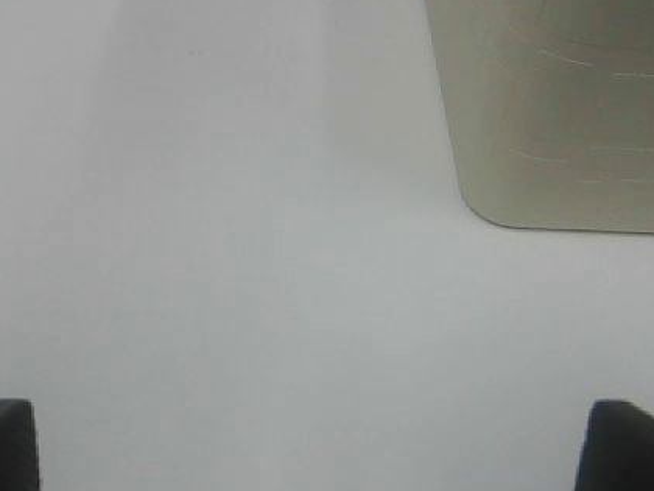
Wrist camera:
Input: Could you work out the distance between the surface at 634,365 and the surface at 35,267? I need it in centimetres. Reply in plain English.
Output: The estimated distance from the surface at 35,267 to the surface at 634,365 is 33 centimetres.
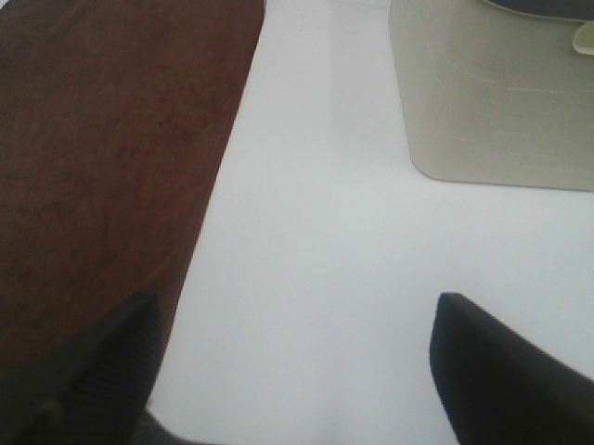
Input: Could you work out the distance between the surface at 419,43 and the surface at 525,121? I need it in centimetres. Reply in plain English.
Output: The estimated distance from the surface at 525,121 to the surface at 419,43 is 13 centimetres.
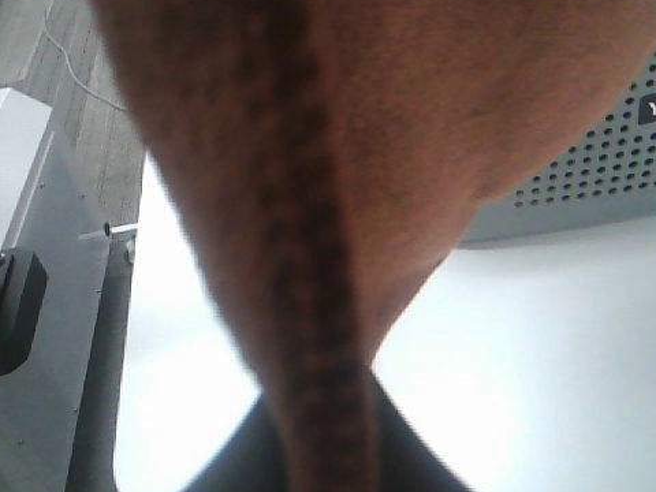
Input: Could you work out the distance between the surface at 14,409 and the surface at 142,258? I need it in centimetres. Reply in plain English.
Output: The estimated distance from the surface at 142,258 to the surface at 14,409 is 51 centimetres.
